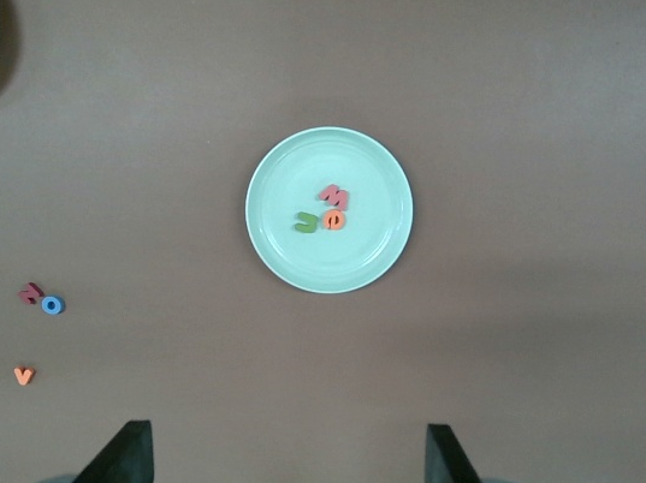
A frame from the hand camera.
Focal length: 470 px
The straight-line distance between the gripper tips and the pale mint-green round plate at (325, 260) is 42.8 centimeters.
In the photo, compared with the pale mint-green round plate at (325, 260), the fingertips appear lower.
